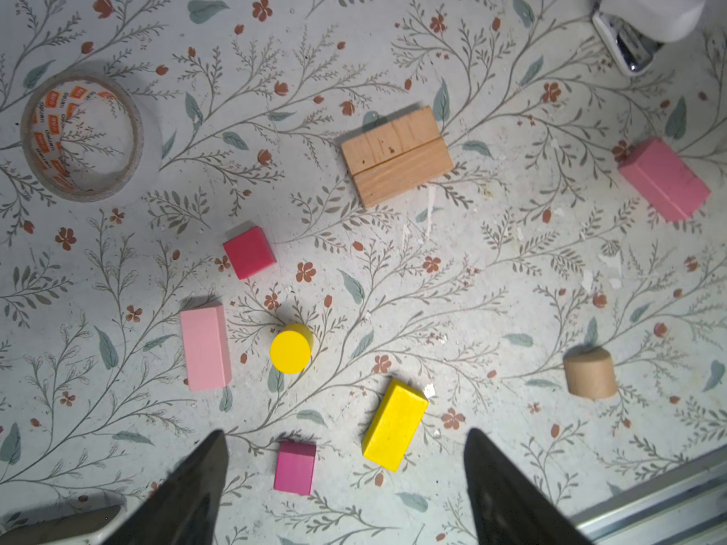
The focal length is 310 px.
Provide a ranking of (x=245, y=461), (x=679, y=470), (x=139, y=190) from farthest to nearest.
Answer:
1. (x=679, y=470)
2. (x=245, y=461)
3. (x=139, y=190)

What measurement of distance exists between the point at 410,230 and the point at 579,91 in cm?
17.4

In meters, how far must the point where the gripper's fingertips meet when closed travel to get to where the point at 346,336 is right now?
0.162

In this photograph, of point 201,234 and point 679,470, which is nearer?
point 201,234

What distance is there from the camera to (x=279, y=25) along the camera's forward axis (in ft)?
0.801

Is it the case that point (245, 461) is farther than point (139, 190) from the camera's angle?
Yes

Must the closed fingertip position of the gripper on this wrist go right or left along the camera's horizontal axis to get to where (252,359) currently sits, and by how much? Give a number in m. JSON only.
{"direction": "left", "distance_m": 0.087}

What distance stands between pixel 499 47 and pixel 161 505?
0.330m

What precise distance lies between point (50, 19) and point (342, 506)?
0.443 metres

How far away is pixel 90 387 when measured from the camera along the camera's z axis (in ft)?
0.792

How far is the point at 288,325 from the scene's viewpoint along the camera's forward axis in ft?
0.820

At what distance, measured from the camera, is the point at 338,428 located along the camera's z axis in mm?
258

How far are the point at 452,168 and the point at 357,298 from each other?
0.127m

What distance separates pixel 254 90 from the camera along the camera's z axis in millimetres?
244

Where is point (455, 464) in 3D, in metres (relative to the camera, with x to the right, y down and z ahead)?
(0.077, 0.153, 0.266)

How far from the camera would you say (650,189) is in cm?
25.9

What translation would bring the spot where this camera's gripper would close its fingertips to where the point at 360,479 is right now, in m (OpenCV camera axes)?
(0.003, 0.113, 0.166)

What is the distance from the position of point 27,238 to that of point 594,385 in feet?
1.549

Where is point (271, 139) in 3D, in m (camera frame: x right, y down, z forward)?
(-0.076, -0.101, 0.246)

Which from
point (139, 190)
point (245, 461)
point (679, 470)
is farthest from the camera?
point (679, 470)

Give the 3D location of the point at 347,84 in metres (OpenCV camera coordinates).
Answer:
(-0.014, -0.143, 0.249)

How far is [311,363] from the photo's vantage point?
0.834 feet

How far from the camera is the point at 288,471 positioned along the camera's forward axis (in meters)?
0.240

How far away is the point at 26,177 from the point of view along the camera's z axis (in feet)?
0.764

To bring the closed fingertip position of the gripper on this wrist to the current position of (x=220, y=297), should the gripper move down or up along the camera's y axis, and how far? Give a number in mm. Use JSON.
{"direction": "up", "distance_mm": 31}

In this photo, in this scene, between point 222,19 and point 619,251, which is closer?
point 222,19

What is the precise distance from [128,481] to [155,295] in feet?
0.489
